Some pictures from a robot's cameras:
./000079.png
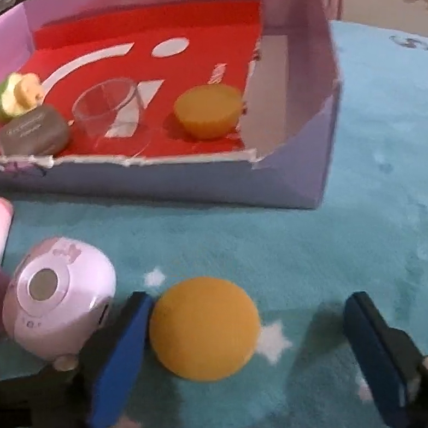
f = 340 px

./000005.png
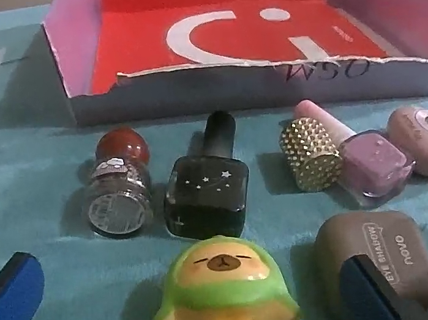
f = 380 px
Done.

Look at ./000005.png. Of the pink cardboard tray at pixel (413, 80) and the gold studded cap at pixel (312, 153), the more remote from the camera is the pink cardboard tray.
